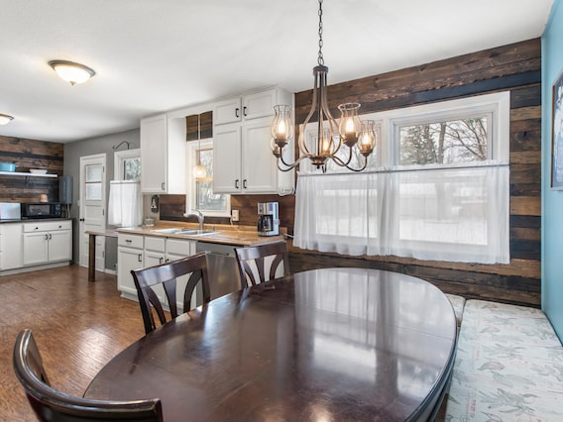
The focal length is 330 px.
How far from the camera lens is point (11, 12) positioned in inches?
80.4

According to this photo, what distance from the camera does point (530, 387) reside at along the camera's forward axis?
1.31m

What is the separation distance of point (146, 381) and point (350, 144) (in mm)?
1263

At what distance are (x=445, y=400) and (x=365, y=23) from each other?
2251mm

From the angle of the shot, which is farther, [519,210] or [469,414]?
[519,210]

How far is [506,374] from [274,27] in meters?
2.29

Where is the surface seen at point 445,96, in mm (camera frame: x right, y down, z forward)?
(1284, -896, 2582)

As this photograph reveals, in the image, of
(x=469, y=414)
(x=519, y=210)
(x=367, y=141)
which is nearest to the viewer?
(x=469, y=414)

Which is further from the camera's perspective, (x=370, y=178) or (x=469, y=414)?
(x=370, y=178)

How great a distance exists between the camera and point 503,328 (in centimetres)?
189

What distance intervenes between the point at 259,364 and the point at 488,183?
2145 mm

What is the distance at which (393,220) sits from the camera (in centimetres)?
273

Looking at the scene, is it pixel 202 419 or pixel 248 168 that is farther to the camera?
pixel 248 168

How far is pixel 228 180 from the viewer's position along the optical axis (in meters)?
3.58

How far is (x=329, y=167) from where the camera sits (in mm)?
3119

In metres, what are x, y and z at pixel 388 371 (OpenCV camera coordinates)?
(0.30, 0.45, 0.92)

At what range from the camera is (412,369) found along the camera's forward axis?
3.04 ft

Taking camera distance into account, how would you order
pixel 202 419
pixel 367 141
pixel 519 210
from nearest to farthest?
pixel 202 419 < pixel 367 141 < pixel 519 210

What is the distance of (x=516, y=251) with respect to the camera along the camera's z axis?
2315 millimetres

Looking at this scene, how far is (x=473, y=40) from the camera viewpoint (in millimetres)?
2314

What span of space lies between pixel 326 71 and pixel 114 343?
8.97 feet

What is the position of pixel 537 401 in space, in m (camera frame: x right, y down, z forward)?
(0.96, 0.71, 1.23)

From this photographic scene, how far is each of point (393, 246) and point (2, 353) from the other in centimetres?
328
